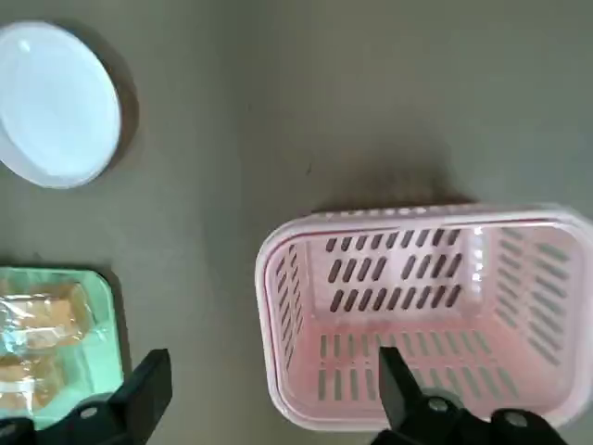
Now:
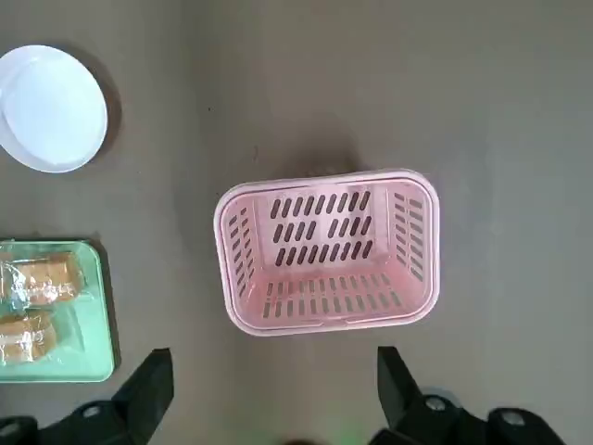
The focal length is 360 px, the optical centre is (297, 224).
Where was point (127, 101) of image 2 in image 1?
[145, 97]
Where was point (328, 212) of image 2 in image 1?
[403, 246]
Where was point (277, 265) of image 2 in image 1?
[332, 311]
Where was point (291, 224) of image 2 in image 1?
[353, 260]
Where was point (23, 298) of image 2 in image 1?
[18, 342]
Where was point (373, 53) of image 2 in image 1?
[482, 28]
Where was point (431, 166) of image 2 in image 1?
[554, 188]
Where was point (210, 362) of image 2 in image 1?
[243, 423]
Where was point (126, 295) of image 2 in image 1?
[143, 337]
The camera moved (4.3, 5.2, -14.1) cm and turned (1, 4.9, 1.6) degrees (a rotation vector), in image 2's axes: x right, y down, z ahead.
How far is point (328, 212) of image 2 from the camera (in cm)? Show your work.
In image 1: (403, 246)
Lens distortion: small
Without the rotation = (403, 246) rotated by (-1, -4.9, -1.6) degrees = (371, 249)
Shift in x = 371 − 328 = 43 px
Pixels from centre = 371 − 297 = 74 px
Depth = (focal length × move right − pixels from centre × move ahead) / shift = (360 × 4.3 − 74 × (-14.1)) / 43 = (1548 − (-1043.4)) / 43 = 2591.4 / 43 = 60.3 cm
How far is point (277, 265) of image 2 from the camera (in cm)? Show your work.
In image 1: (332, 311)
Lens distortion: small
Without the rotation = (332, 311) rotated by (-1, -4.9, -1.6) degrees = (304, 317)
Shift in y = 317 − 265 = 52 px
Pixels from centre = 317 − 224 = 93 px
Depth = (focal length × move down − pixels from centre × move ahead) / shift = (360 × 5.2 − 93 × (-14.1)) / 52 = (1872 − (-1311.3)) / 52 = 3183.3 / 52 = 61.2 cm
